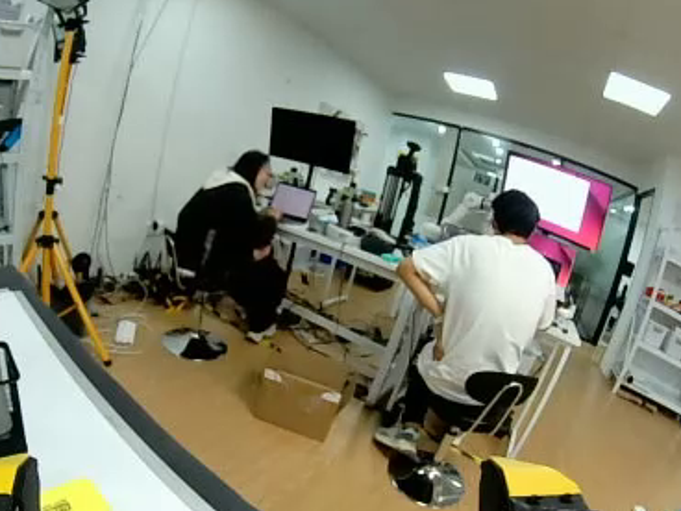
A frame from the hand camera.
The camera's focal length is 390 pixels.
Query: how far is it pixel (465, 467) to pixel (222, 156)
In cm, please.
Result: 301.1 cm.
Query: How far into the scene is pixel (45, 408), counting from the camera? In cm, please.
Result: 32.6 cm.
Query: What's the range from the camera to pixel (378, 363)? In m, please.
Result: 2.483 m.
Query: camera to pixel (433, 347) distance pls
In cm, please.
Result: 143.1 cm.
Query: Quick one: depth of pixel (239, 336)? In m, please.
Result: 2.351 m.
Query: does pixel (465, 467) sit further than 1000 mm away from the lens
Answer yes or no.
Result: Yes.
